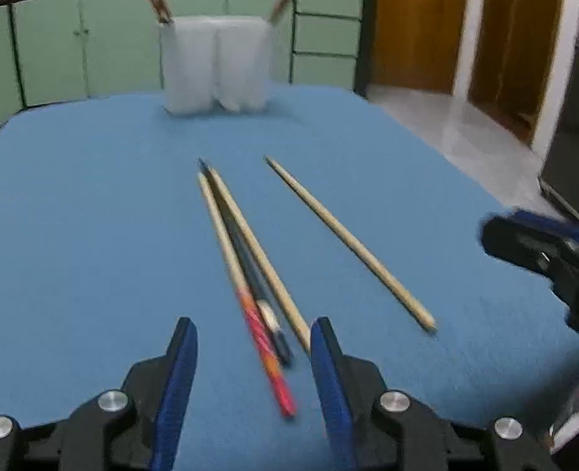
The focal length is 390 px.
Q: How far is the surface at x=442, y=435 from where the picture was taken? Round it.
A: approx. 7 cm
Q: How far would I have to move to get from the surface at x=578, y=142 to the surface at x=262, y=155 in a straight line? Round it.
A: approx. 153 cm
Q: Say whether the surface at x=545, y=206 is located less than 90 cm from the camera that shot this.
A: no
